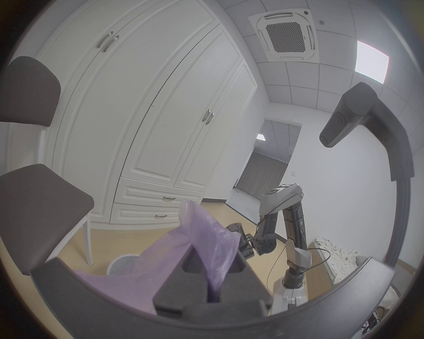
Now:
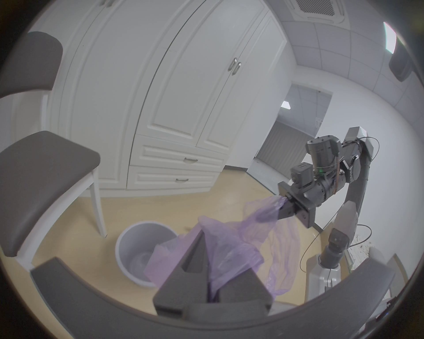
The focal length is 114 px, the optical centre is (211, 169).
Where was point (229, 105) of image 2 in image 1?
[204, 150]
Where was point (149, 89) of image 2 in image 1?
[134, 139]
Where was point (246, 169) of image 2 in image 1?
[225, 201]
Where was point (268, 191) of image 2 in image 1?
[246, 220]
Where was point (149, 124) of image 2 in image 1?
[133, 168]
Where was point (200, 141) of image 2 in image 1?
[177, 182]
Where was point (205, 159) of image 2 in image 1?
[182, 197]
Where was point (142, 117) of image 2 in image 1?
[127, 162]
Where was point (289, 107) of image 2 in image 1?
[264, 139]
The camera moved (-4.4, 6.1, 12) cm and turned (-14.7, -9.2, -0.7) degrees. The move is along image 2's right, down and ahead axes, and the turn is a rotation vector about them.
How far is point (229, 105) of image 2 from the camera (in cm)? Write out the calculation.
Same point in image 1: (204, 150)
Lens distortion: too large to triangulate
Depth ~ 74.9 cm
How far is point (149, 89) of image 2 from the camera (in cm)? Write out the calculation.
Same point in image 1: (134, 139)
Lens distortion: too large to triangulate
Depth ~ 42.6 cm
